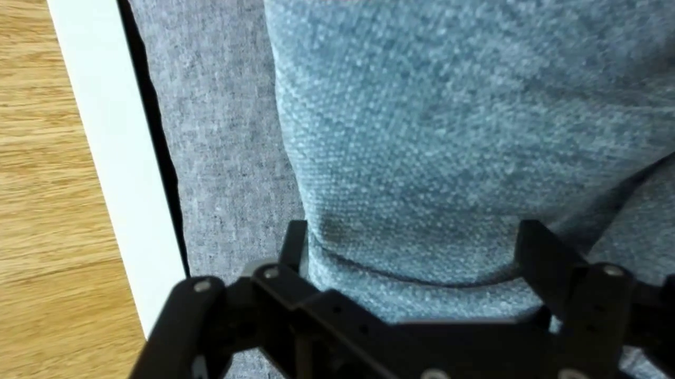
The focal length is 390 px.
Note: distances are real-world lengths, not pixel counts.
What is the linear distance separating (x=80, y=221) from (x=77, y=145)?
12.3 centimetres

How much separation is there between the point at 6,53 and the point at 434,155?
67.3 centimetres

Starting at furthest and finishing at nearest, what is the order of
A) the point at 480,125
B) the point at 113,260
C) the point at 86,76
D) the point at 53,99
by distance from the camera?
the point at 113,260, the point at 53,99, the point at 86,76, the point at 480,125

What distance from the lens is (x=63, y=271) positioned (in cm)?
62.2

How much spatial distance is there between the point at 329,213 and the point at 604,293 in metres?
0.092

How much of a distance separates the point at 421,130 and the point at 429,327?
66 mm

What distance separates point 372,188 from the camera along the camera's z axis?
0.144 m

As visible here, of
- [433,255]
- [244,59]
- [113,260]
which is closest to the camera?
[433,255]

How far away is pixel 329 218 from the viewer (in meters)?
0.155

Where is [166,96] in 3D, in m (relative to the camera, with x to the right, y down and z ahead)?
(-0.119, -0.066, 0.267)

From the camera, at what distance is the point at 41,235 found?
602 mm

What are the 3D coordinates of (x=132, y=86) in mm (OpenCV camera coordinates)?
(-155, -79, 290)

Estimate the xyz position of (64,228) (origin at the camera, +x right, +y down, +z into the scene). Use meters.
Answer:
(-0.435, 0.059, 0.612)

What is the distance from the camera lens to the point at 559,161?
13.3 cm

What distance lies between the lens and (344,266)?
16.3cm

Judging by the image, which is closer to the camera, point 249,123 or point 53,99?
point 249,123

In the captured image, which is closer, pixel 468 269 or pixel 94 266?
pixel 468 269

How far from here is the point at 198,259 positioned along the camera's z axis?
27.1 cm

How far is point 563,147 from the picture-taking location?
131 millimetres

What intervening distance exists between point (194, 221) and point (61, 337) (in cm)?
56.4

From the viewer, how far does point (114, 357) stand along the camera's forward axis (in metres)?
0.673

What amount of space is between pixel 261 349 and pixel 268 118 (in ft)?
0.461

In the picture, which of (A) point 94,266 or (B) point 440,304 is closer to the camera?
(B) point 440,304
